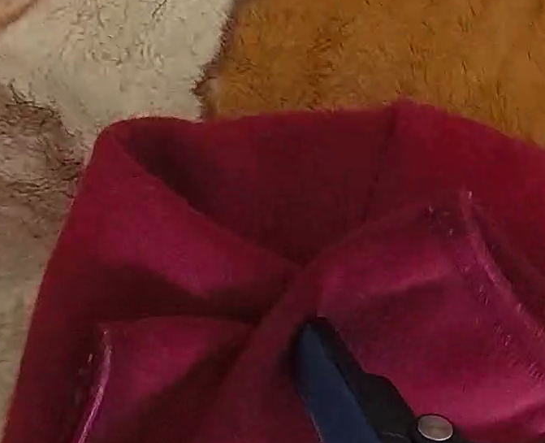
1. Distance of pixel (326, 58) from the lens?
1) 14.2 centimeters 2) 23.7 centimeters
1)
2. Need depth of pixel (191, 16) from the camera.
1) 6.4 centimeters 2) 13.3 centimeters 3) 3.1 centimeters 4) 27.6 centimeters
2)
3. Does pixel (110, 24) or pixel (326, 262) sit farther from the camera?
1) pixel (110, 24) 2) pixel (326, 262)
1)
4. Estimate the camera's range to pixel (66, 148).
1) 11.9 centimeters 2) 17.3 centimeters 3) 8.2 centimeters
1)
